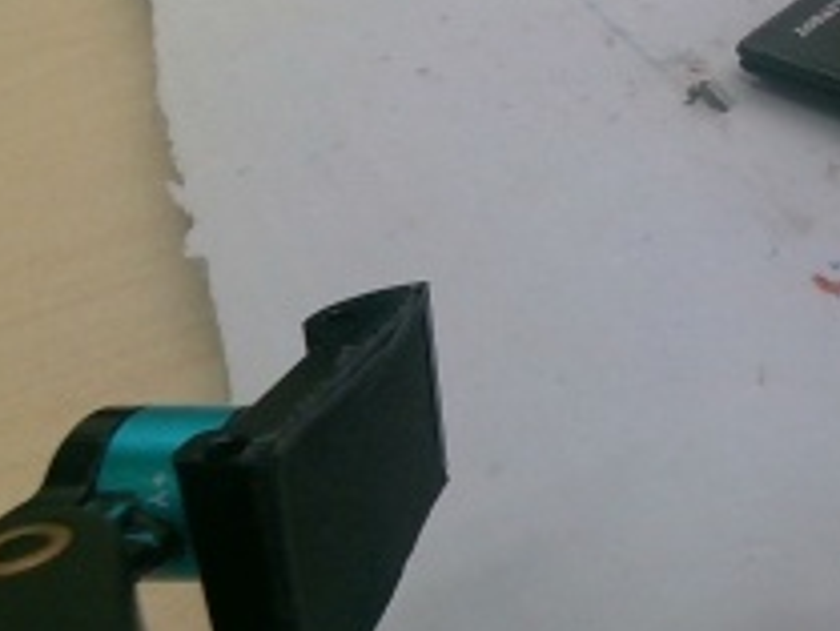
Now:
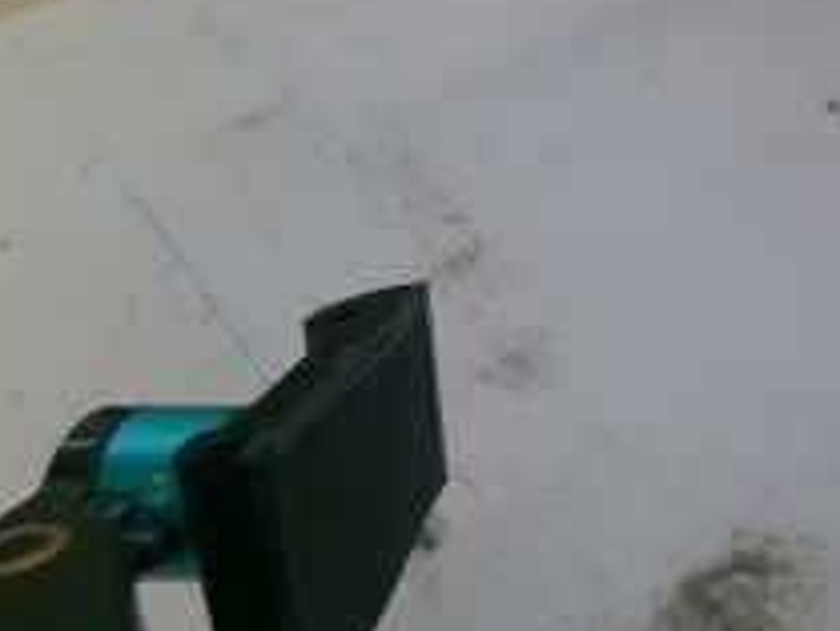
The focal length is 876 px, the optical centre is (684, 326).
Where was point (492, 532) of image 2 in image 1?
[763, 111]
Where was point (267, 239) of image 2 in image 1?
out of view
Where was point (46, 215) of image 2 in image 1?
out of view
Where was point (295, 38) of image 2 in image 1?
out of view
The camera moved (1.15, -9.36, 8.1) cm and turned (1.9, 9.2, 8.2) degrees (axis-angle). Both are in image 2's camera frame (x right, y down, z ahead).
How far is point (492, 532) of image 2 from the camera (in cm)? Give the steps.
Same point in image 1: (763, 111)
Lens distortion: small
Corrected for the turn = (763, 111) rotated by (-1.9, -9.2, -8.2) degrees = (593, 142)
Disparity in y = 142 - 532 = -390 px
Pixels from centre = 142 - 326 = -184 px
Depth = (focal length * move down - pixels from centre * move ahead) / disparity = (876 * (-9.36) - (-184) * 8.1) / (-390) = (-8199.36 - (-1490.4)) / (-390) = -6708.96 / (-390) = 17.2 cm
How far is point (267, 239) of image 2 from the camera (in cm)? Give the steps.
Same point in image 1: out of view, so can't triangulate
Depth by eye ≈ 23.2 cm
